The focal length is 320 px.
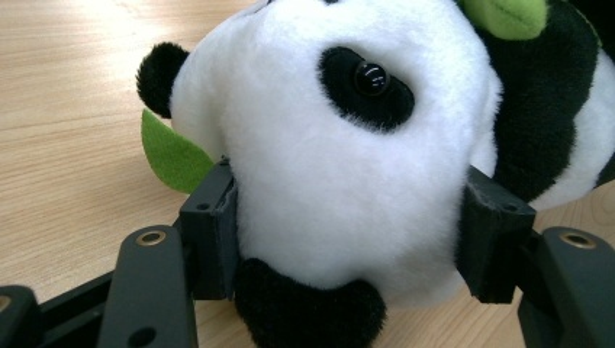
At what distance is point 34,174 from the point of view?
14.0 centimetres

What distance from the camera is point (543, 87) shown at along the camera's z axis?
0.096 meters

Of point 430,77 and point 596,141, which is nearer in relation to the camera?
point 430,77

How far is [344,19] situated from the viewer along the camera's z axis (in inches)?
2.91

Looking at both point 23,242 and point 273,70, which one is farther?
point 23,242

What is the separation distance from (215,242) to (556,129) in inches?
4.03

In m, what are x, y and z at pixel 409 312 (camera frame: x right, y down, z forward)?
(0.049, 0.066, 0.150)

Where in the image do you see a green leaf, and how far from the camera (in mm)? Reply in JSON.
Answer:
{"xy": [170, 155], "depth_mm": 108}

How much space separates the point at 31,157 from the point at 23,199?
23 millimetres

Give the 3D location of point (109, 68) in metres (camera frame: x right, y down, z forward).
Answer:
(-0.121, -0.064, 0.191)

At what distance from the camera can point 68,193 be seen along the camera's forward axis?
140mm

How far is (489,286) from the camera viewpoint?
67 mm

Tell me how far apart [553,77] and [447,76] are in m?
0.052

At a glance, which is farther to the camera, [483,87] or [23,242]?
[23,242]

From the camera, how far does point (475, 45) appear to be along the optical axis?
0.077 metres

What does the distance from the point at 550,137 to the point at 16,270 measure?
0.624ft

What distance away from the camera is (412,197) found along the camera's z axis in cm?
7.2

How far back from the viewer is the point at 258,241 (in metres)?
0.079
